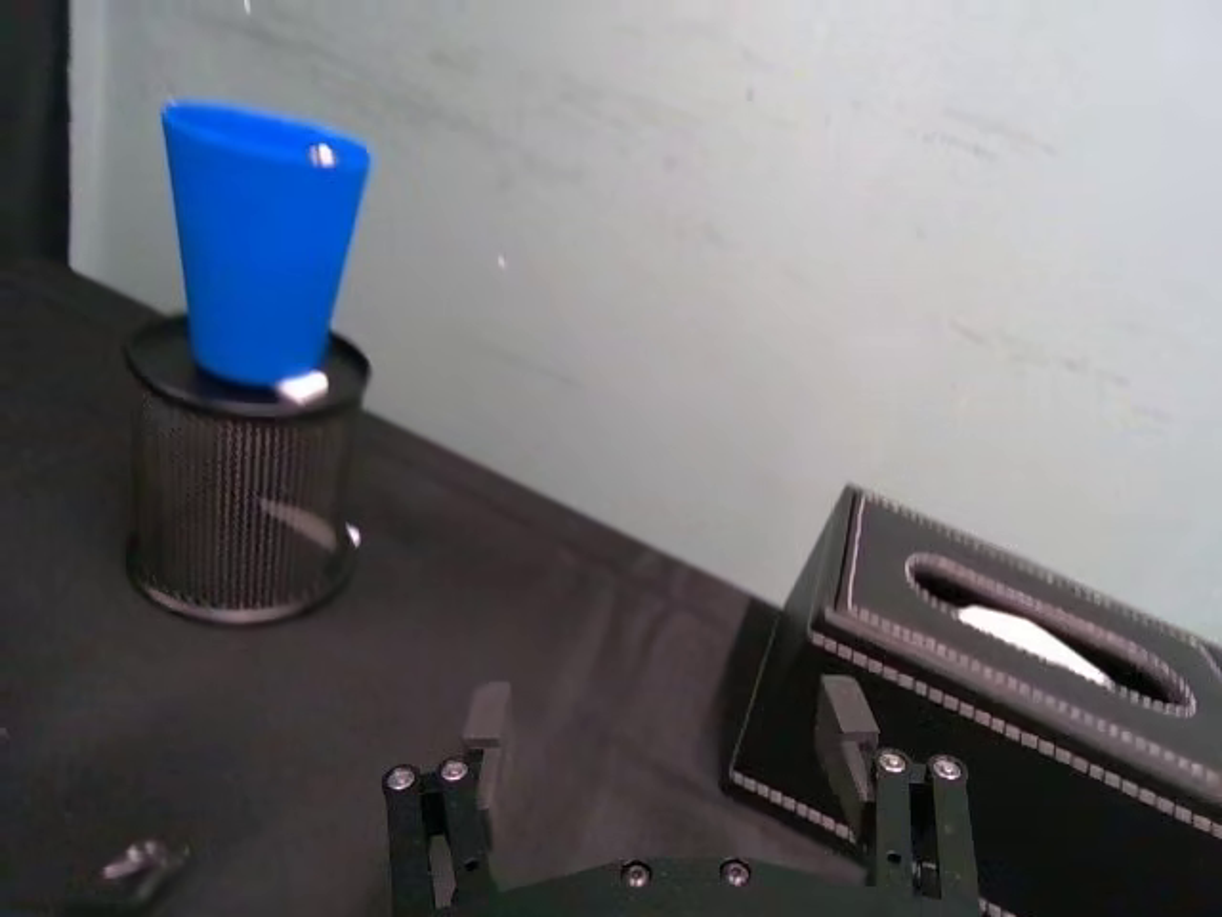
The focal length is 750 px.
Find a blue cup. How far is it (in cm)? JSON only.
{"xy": [262, 241], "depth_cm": 23.2}
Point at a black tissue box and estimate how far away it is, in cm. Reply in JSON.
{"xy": [995, 707], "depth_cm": 24.3}
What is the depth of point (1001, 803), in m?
0.255
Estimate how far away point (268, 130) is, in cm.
26.5
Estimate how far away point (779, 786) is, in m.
0.286
